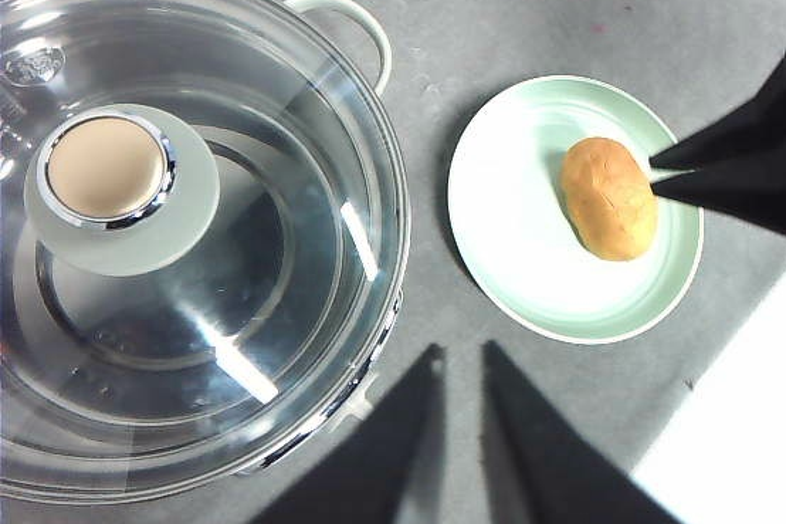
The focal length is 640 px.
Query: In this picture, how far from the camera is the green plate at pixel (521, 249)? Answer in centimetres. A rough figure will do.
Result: Approximately 48 centimetres
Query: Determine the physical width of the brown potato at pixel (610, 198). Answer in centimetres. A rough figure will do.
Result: Approximately 6 centimetres
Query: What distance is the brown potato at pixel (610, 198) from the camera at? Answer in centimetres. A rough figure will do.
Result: Approximately 45 centimetres
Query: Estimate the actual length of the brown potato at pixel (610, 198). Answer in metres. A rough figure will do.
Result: Approximately 0.09 metres
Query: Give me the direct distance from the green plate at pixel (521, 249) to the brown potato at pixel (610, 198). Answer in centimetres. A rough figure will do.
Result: Approximately 8 centimetres
